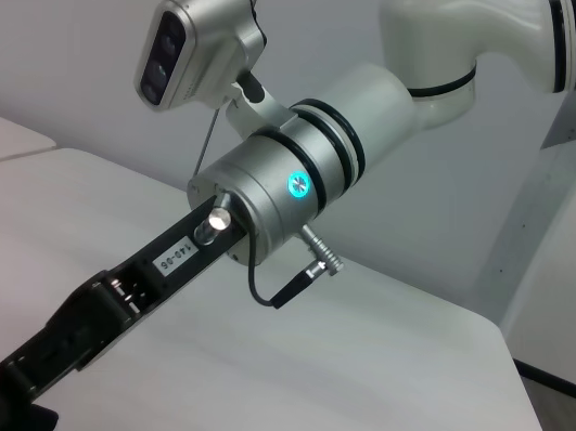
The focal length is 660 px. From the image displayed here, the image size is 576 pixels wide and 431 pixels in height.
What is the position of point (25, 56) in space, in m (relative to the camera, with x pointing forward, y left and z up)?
(0.838, 0.328, 0.199)

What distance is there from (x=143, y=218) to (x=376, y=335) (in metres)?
0.272

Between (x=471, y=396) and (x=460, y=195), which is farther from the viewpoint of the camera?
(x=460, y=195)

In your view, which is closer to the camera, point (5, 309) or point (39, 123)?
point (5, 309)

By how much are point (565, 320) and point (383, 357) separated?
2.373 m

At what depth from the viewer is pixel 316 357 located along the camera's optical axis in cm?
53.9

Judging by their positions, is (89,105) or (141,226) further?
(89,105)

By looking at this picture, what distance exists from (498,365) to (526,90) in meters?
0.319

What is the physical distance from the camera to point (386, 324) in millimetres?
666

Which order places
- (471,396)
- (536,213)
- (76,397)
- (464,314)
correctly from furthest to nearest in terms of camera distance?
(536,213)
(464,314)
(471,396)
(76,397)

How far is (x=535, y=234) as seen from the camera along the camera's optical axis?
2.314 metres

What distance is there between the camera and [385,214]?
829 mm

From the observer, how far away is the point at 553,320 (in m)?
2.703

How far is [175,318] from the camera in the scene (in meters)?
0.515

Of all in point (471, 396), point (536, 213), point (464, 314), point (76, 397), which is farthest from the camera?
point (536, 213)

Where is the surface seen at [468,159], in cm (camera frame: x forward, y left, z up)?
(79.8, -21.7, 6.7)

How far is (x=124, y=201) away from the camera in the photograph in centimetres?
72.7

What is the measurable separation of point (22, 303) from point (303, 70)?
18.18 inches

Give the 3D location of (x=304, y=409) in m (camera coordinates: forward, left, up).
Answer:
(0.458, -0.011, -0.135)

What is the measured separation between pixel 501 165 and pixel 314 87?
0.244 metres

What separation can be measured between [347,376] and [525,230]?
1.953 meters

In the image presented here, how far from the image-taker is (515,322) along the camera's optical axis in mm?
2726

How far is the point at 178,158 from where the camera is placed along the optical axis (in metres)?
0.848
